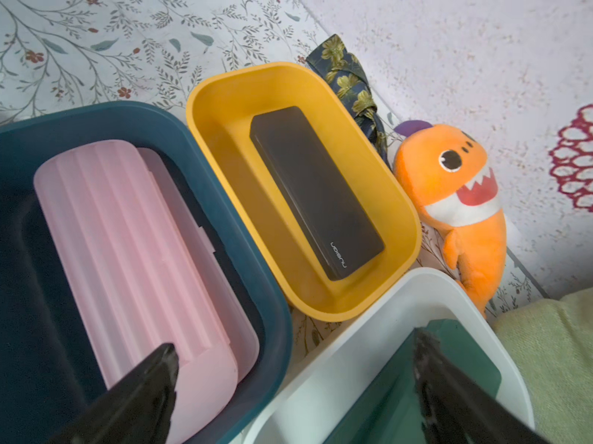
Question: Distance the end effector must still advance to draw even with the yellow tub seen at (219, 172)?
Answer: 13.9 centimetres

Question: Alignment to the blue tub seen at (189, 161), two components please: lateral and vertical.
Answer: 9.7 centimetres to the left and 3.0 centimetres up

Question: Question for the scene: gripper goes 7 centimetres ahead in its facing direction — is the blue tub seen at (189, 161) still beyond it?
Answer: yes

Question: With respect to the gripper, is the yellow tub seen at (219, 172) located on the left or on the right?
Answer: left

Question: Per the end effector's camera, does it need to go up or down to point at the yellow tub seen at (219, 172)?
Answer: up

